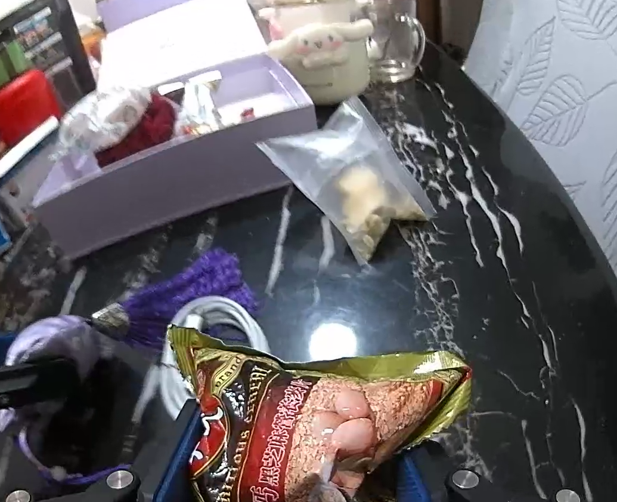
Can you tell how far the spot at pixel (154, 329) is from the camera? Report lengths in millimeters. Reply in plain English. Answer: Around 169 mm.
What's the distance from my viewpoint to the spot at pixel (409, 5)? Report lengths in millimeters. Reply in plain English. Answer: Around 352 mm.
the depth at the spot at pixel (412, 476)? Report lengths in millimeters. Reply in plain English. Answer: I'd estimate 71 mm.
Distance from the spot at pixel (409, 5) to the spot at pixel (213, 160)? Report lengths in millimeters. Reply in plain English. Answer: Looks like 312 mm.
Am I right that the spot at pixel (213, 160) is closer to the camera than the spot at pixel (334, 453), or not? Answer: No
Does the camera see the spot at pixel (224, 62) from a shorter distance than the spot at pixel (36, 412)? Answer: No
